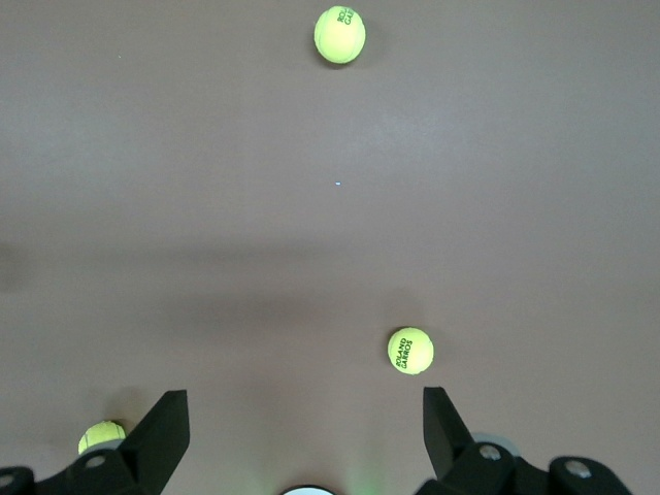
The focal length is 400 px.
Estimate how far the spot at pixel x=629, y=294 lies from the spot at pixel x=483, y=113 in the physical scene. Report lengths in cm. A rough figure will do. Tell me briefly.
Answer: Best guess: 37 centimeters.
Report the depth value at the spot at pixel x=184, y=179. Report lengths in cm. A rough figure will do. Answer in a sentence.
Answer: The depth is 60 centimeters.
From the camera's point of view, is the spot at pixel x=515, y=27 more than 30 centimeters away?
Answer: yep
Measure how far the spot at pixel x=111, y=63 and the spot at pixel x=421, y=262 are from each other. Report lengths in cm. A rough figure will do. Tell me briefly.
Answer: Approximately 54 centimeters.
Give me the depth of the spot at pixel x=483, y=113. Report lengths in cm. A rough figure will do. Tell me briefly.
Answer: Around 58 centimeters.
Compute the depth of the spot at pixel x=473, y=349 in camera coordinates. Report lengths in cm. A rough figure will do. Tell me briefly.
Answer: About 64 centimeters from the camera.
